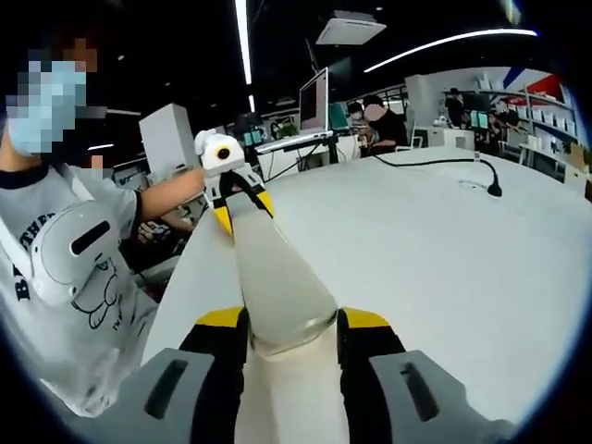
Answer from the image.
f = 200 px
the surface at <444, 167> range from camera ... 0.427 m
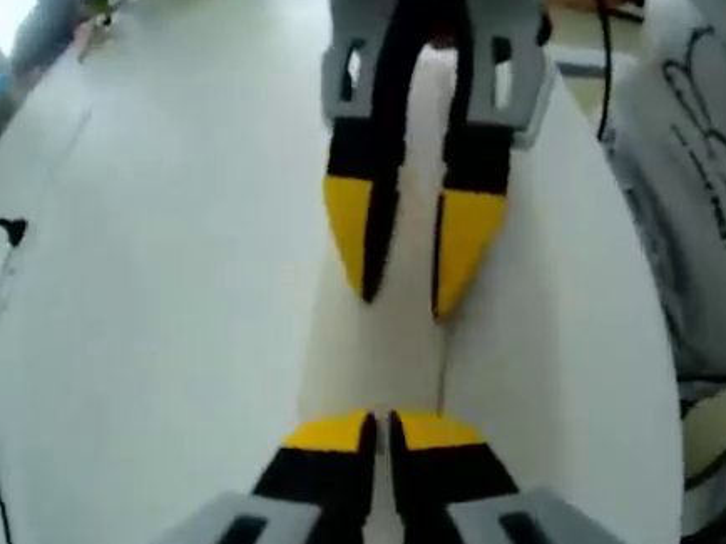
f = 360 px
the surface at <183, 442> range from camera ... 0.159 m
